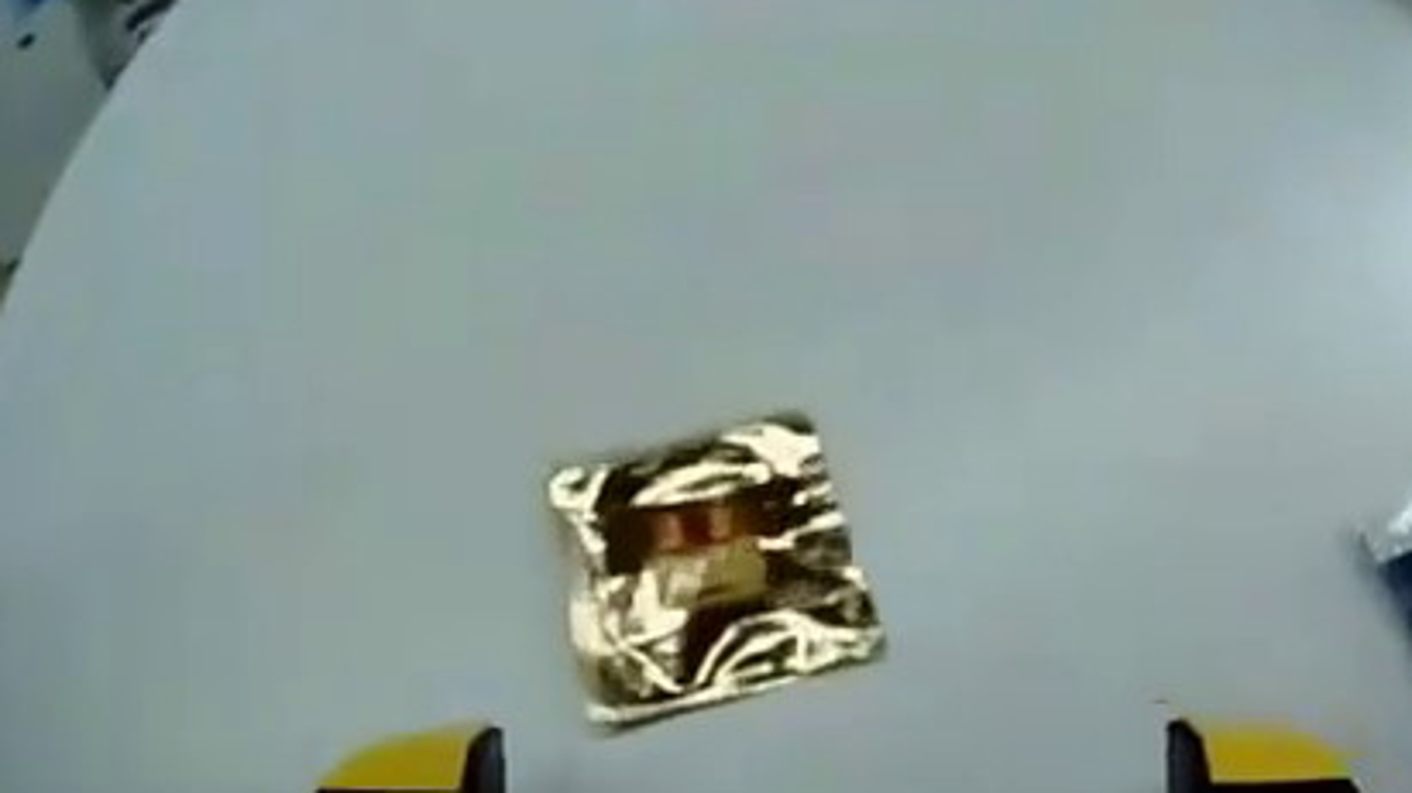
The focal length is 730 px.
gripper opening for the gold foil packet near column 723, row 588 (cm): 6
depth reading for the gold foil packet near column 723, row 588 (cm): 15
